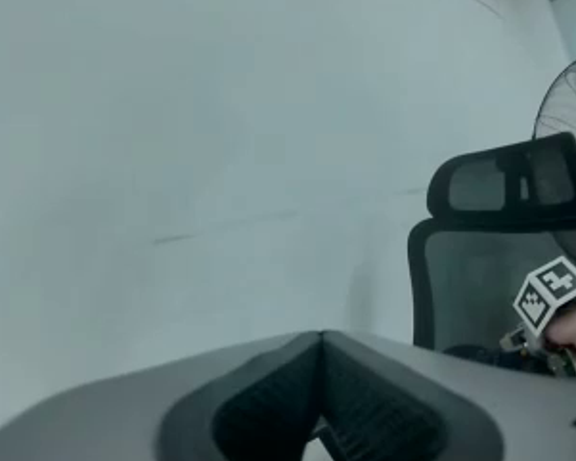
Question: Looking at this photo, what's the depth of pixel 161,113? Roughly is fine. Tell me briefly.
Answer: Around 22 inches.

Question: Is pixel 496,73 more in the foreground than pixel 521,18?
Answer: Yes.

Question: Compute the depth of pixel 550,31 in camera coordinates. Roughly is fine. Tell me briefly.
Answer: 52 inches, roughly.

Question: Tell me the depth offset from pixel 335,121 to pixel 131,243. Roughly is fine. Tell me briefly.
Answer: Close to -8 inches.

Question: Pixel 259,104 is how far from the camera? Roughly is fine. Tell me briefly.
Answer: Pixel 259,104 sits about 26 inches away.

